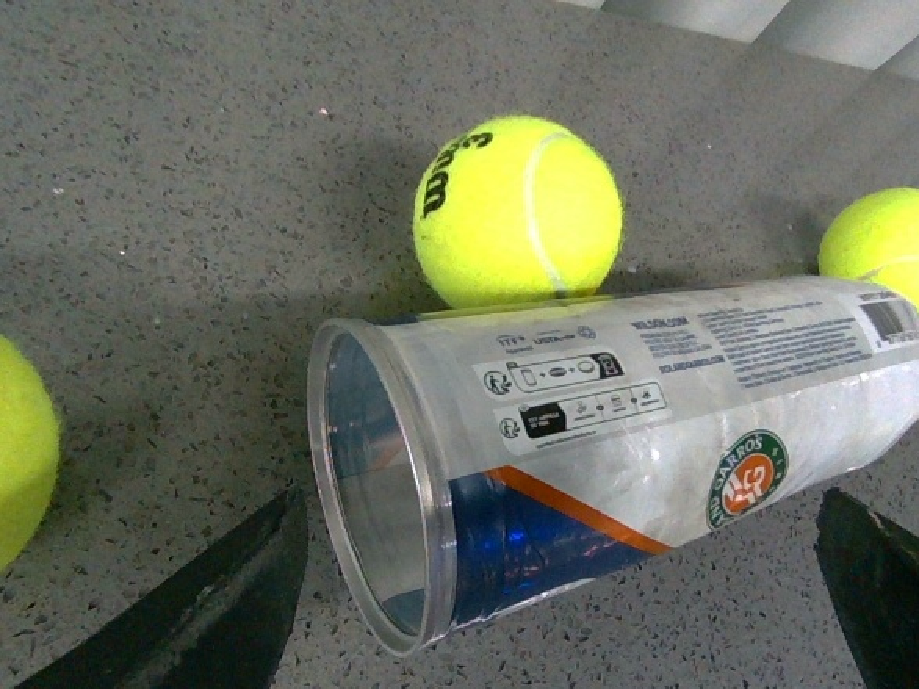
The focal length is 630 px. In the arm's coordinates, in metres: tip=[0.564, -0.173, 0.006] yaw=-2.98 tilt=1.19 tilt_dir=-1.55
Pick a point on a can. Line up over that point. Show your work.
Can: pixel (509, 454)
Where the gripper would land: (495, 571)
Gap right in the picture ≈ -0.002 m
Gap up in the picture ≈ 0.020 m
Picture right, in the arm's axes = (cos(yaw), sin(yaw)) = (cos(-2.98), sin(-2.98)) = (-0.987, -0.161)
Picture up, in the arm's axes = (-sin(yaw), cos(yaw)) = (0.161, -0.987)
Move = gap right × picture right + gap up × picture up = -0.002 × (-0.987, -0.161) + 0.020 × (0.161, -0.987) = (0.005, -0.019) m
New position = tip + move = (0.564, -0.173) + (0.005, -0.019) = (0.569, -0.192) m
Length of the move = √(0.005² + (-0.019)²) = 0.01965 m
Lined up before moving (within 0.02 m)? 0.01965 < 0.02, so yes
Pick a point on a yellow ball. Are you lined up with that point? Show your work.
Yellow ball: pixel (517, 204)
Where the gripper would land: (495, 571)
Gap right in the picture ≈ 0.002 m
Gap up in the picture ≈ 0.105 m
Picture right, in the arm's axes = (cos(yaw), sin(yaw)) = (cos(-2.98), sin(-2.98)) = (-0.987, -0.161)
Picture up, in the arm's axes = (-sin(yaw), cos(yaw)) = (0.161, -0.987)
Move = gap right × picture right + gap up × picture up = 0.002 × (-0.987, -0.161) + 0.105 × (0.161, -0.987) = (0.015, -0.104) m
New position = tip + move = (0.564, -0.173) + (0.015, -0.104) = (0.579, -0.277) m
Length of the move = √(0.015² + (-0.104)²) = 0.105 m
Lined up (within 0.02 m)? 0.105 ≥ 0.02, so no
